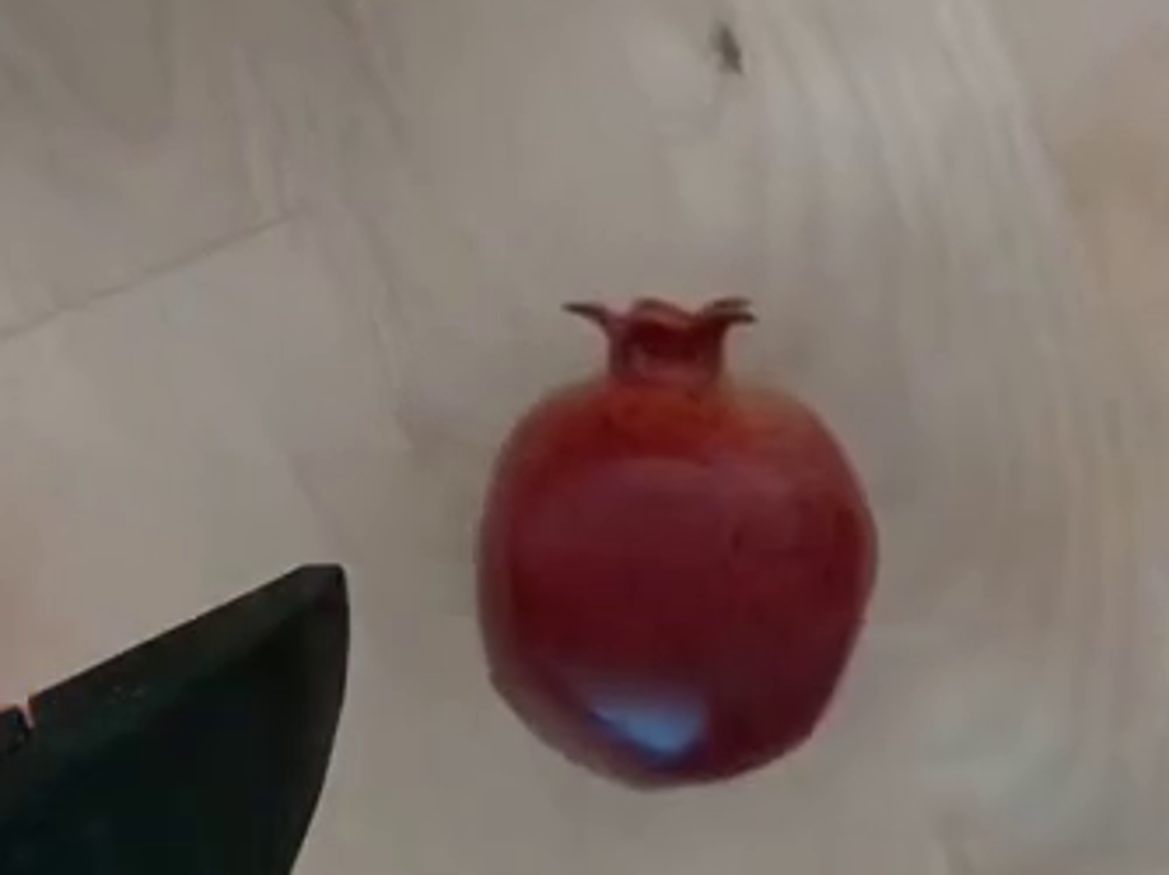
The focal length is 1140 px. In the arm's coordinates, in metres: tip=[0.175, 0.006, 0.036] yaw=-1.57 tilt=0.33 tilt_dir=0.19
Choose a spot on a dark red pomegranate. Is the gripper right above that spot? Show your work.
Dark red pomegranate: at (677, 544)
Where the gripper would land: (757, 601)
Gap right in the picture ≈ -0.008 m
Gap up in the picture ≈ 0.006 m
Picture right, in the arm's axes = (cos(yaw), sin(yaw)) = (cos(-1.57), sin(-1.57)) = (0.001, -1.000)
Picture up, in the arm's axes = (-sin(yaw), cos(yaw)) = (1.000, 0.001)
Move = gap right * picture right + gap up * picture up = -0.008 * (0.001, -1.000) + 0.006 * (1.000, 0.001) = (0.006, 0.008) m
Target = tip + move = (0.175, 0.006) + (0.006, 0.008) = (0.181, 0.014) m
Length of the move = sqrt(0.006^2 + 0.008^2) = 0.010 m
Lined up (within 0.02 m)? 0.010 < 0.02, so yes
